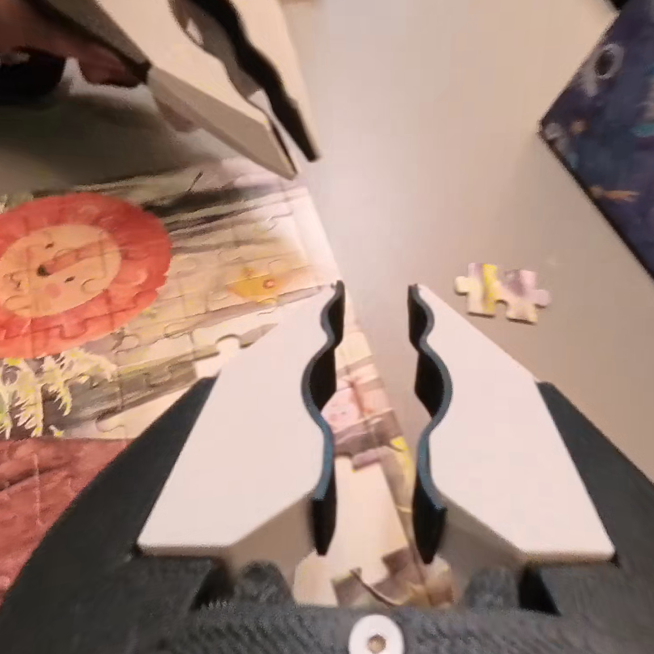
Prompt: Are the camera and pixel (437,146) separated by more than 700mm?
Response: no

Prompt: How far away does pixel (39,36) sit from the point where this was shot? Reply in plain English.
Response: Maybe 209mm.

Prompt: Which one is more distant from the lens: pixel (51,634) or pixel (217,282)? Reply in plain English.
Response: Pixel (217,282) is further.

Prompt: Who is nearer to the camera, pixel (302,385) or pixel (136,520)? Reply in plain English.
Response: Pixel (136,520), by the look of it.

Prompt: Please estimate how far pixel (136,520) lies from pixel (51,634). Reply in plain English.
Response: Just about 15mm.

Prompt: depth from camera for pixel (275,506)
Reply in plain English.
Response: Looks like 70mm.

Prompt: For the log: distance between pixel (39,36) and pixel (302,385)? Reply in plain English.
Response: 211mm or so.

